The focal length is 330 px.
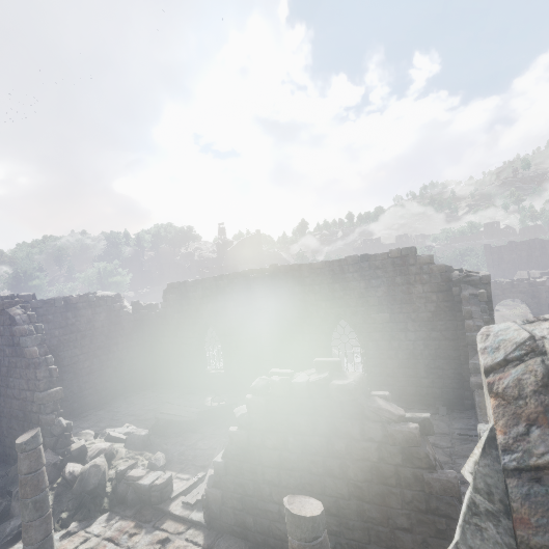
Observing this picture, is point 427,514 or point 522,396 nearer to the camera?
point 522,396

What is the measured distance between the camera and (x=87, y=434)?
14175mm

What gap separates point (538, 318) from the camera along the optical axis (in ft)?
5.59

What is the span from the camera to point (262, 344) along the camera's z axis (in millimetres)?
18217

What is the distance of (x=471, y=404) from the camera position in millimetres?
14056

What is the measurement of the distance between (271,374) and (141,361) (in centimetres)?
1715

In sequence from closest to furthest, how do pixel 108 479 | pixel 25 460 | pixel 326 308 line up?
pixel 25 460 → pixel 108 479 → pixel 326 308

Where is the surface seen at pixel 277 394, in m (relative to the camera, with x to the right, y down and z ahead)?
(0.05, 2.69, 7.36)

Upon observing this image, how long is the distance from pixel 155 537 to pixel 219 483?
2234 millimetres

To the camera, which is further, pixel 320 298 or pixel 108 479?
pixel 320 298

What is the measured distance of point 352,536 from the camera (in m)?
6.86

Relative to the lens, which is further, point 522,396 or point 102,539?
point 102,539

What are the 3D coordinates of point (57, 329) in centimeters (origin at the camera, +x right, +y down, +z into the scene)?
(-1180, 305, 1738)

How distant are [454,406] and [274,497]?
10.3m

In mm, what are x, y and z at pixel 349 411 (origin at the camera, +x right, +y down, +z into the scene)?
(1490, 2796, 6796)

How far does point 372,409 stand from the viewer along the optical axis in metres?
6.63

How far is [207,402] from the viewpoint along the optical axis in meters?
18.1

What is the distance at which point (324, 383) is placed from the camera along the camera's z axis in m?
6.99

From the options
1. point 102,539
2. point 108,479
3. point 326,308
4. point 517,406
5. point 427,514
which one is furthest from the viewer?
point 326,308

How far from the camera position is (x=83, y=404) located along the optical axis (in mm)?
18271

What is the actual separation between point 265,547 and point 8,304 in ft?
41.5

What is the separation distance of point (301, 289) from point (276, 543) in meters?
11.3

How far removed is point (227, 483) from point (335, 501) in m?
2.74
